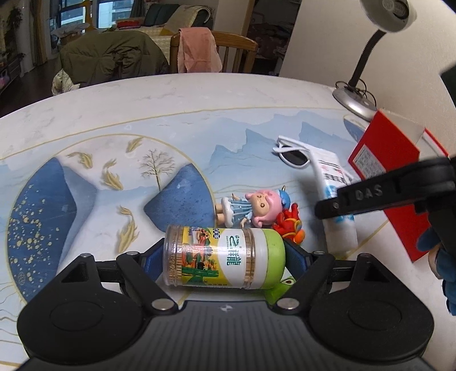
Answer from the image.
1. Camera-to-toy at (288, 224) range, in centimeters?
18.5 centimetres.
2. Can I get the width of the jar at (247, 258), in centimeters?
3.9 centimetres.
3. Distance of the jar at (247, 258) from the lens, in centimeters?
12.6 centimetres.
